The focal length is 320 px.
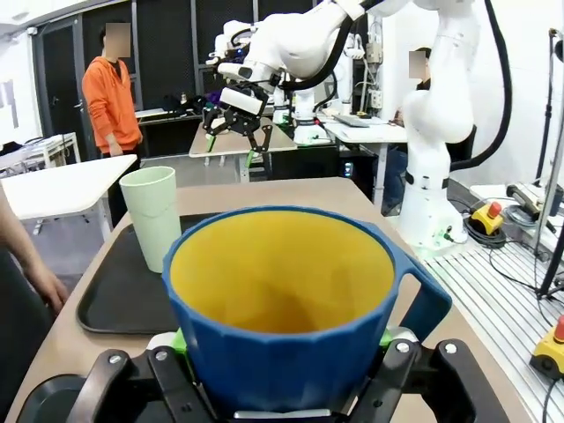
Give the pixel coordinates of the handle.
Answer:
(428,302)

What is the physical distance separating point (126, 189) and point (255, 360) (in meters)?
0.423

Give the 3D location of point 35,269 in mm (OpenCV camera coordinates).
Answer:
(-461, 99, 466)

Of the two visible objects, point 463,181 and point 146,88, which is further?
point 146,88

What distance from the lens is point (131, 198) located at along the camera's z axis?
1.406 ft

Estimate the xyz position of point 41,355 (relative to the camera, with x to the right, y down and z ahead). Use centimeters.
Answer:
(-31.9, 18.5, 30.9)

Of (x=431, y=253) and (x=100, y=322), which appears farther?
(x=431, y=253)

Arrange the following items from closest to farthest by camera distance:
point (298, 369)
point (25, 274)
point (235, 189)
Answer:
point (298, 369) < point (25, 274) < point (235, 189)

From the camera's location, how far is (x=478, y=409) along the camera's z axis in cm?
6.3

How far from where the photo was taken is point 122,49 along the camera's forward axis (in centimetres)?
184.1

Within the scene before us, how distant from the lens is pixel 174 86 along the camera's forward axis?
3.952 metres

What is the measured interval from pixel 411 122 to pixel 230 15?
12.754ft

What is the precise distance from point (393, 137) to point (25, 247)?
1864 mm

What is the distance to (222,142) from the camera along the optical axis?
5.866 ft

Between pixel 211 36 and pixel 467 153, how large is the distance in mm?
3394

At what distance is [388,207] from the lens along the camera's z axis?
7.494 feet

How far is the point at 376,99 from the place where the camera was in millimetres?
4074

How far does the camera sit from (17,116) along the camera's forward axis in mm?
3240
